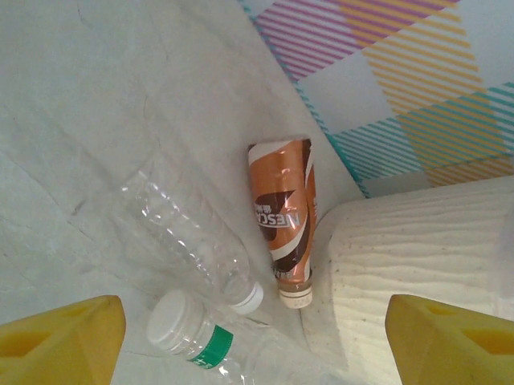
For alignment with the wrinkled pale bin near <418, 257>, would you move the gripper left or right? right
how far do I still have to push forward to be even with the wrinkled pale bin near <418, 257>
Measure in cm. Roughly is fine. approximately 13 cm
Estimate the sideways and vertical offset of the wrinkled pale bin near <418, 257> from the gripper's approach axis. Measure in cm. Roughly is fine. right by 13 cm / down by 8 cm
